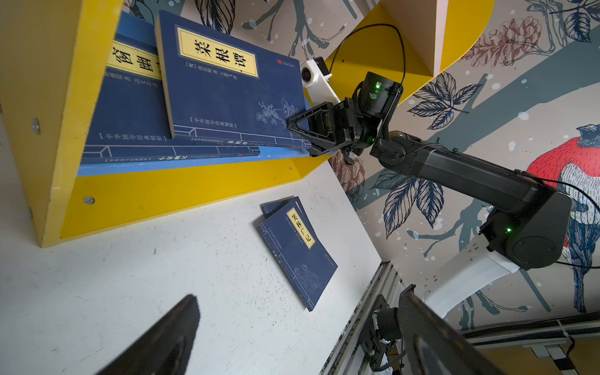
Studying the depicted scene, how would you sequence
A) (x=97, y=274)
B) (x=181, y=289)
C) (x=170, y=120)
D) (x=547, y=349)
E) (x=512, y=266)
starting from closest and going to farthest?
(x=170, y=120) → (x=97, y=274) → (x=181, y=289) → (x=512, y=266) → (x=547, y=349)

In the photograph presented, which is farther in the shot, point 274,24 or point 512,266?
point 274,24

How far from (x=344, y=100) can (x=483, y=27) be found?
0.990ft

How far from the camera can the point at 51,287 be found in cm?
20.8

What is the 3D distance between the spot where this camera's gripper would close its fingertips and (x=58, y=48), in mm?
161

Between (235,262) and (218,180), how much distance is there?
14.6 cm

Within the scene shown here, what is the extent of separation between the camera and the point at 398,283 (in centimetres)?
78.4

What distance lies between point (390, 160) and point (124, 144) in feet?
1.185

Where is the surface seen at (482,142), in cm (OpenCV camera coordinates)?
(54.9, -11.1, 63.0)

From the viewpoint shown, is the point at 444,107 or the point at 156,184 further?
the point at 444,107

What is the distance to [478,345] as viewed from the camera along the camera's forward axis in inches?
26.88

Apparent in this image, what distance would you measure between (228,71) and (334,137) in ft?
0.539

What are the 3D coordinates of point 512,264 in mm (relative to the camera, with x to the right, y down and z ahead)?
(356, 128, 351)

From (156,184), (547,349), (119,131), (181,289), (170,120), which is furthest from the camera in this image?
(547,349)

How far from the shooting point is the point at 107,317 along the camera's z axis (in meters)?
0.225

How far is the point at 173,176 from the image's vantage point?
34.2cm

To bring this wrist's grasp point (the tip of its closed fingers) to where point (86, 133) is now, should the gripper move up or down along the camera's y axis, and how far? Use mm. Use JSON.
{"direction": "up", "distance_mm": 79}

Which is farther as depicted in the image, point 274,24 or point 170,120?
point 274,24

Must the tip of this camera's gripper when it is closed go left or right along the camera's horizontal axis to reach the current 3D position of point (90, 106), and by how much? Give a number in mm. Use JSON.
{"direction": "left", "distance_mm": 114}

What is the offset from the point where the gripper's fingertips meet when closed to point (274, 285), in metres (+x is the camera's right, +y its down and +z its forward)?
(-0.045, 0.130, 0.301)

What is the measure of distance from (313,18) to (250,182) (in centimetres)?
52.0

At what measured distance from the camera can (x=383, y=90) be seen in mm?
349

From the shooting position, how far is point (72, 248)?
0.755ft

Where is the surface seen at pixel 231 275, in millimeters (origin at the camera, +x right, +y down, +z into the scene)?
(-110, 141, 344)

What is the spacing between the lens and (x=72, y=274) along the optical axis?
221 mm

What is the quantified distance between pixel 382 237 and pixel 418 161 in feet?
1.790

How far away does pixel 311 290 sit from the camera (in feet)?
1.414
